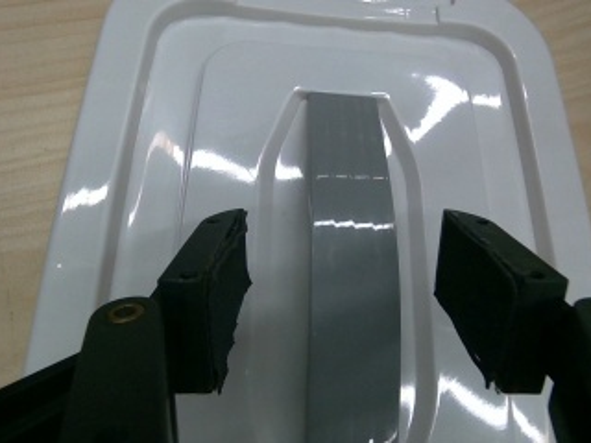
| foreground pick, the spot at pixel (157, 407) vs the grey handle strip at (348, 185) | spot at pixel (157, 407) |
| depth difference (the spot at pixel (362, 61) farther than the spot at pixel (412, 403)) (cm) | 3.4 |
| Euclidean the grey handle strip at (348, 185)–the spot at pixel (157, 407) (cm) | 9.4 |
